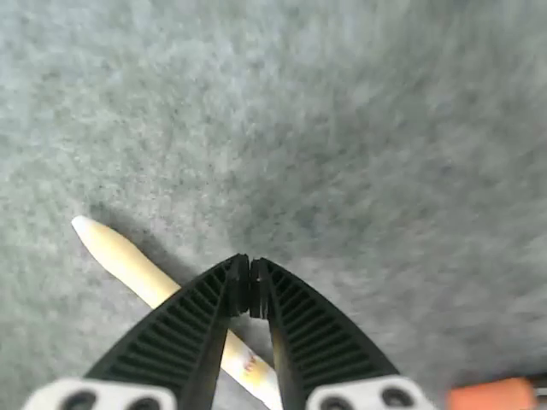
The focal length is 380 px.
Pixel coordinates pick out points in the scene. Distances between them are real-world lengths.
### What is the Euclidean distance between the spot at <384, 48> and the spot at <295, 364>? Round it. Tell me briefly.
Looks like 9 cm.

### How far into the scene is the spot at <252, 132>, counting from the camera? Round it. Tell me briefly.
Maybe 12 cm.

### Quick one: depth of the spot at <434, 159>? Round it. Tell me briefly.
The camera is 12 cm from the spot at <434, 159>.

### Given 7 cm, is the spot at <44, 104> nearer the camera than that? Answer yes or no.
No.

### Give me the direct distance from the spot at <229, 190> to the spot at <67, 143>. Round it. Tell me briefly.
The distance is about 5 cm.

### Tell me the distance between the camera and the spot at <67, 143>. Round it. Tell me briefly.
About 12 cm.

